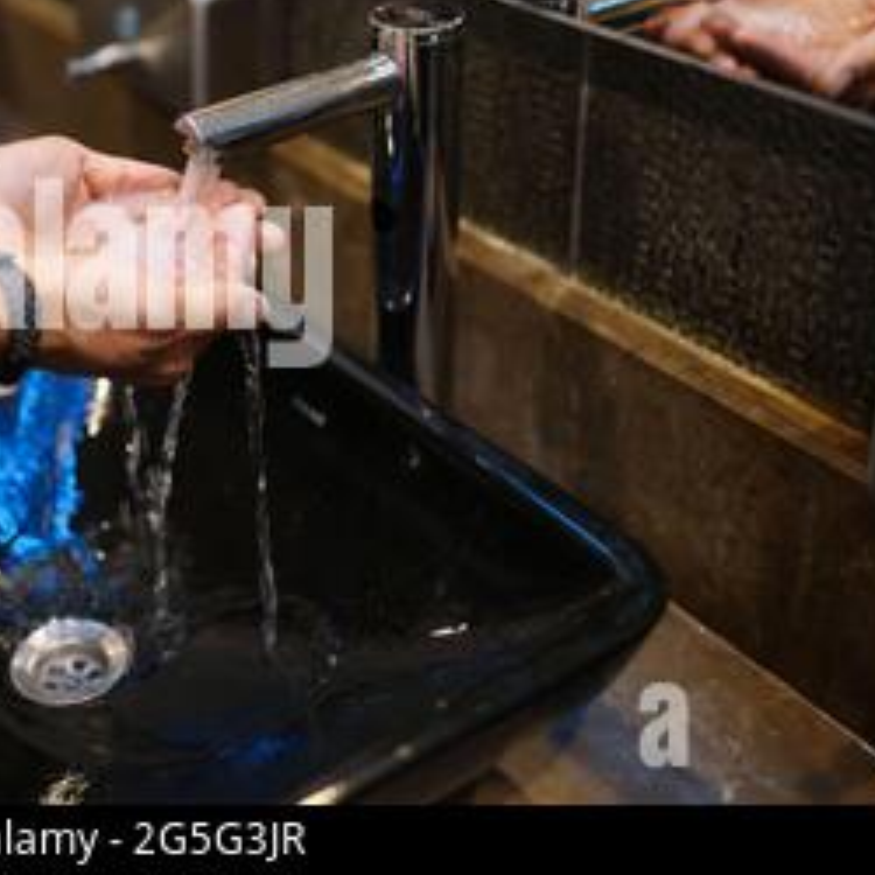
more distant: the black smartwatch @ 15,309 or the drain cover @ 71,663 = the drain cover
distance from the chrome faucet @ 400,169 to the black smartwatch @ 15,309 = 23.5cm
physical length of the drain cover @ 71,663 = 6.4cm
